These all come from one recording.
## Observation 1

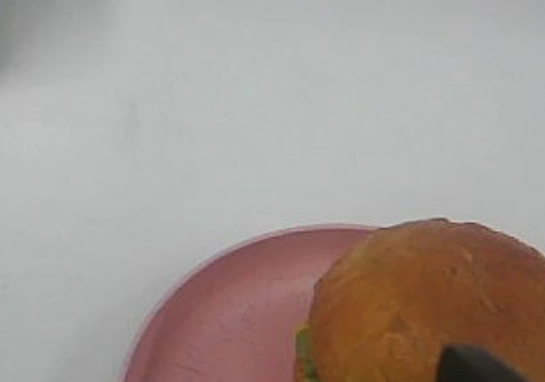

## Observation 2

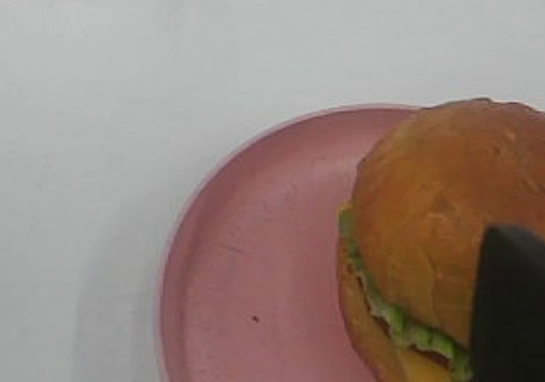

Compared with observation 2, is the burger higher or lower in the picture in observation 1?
lower
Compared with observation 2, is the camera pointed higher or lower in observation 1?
higher
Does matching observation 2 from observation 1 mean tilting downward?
yes
